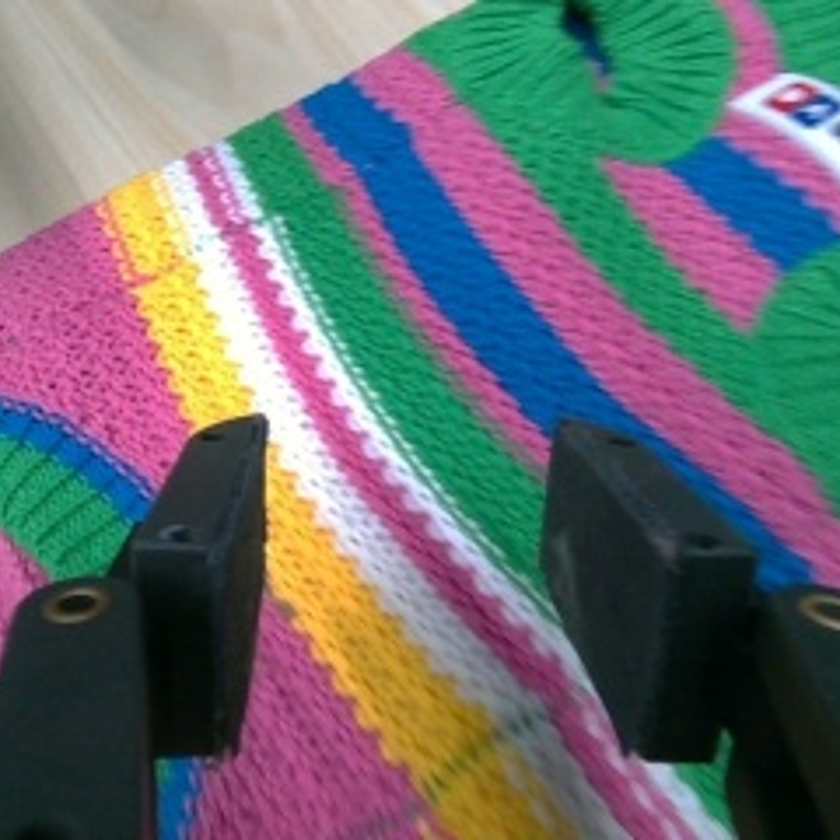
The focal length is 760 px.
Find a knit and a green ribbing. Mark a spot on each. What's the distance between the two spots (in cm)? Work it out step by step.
Knit: pixel (516, 239), depth ≈ 14.7 cm
Green ribbing: pixel (453, 446), depth ≈ 13.2 cm
Gap in the image plane ≈ 4.2 cm
Depth gap = 14.7 - 13.2 = 1.5 cm
Straight-line distance = √(gap in the image plane² + depth gap²) = √(4.2² + 1.5²) = 4.5 cm
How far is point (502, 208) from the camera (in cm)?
15.1
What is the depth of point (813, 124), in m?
0.15
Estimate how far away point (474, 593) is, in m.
0.12
